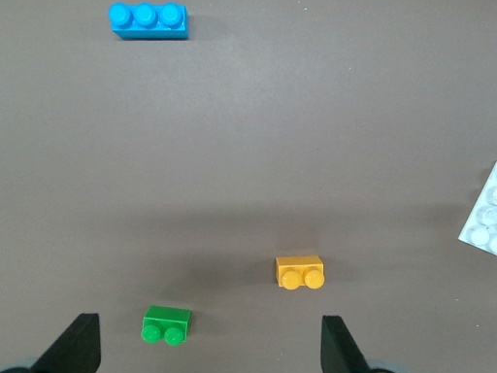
Looking from the camera, should the label 'the blue brick located at (x=149, y=20) is on the left of the orange-yellow block located at (x=299, y=270)' be rejected? -> no
Suppose a grasp at the current spot misses the green brick located at (x=165, y=322). Seen from the camera, which side of the green brick located at (x=165, y=322) did the empty grasp land on, right or left? -> right
Counting pixel columns from the left edge, does the blue brick located at (x=149, y=20) come after the middle column? -> no
The green brick located at (x=165, y=322) is not as close as the orange-yellow block located at (x=299, y=270) to which side edge of the photo, right or left? -> right
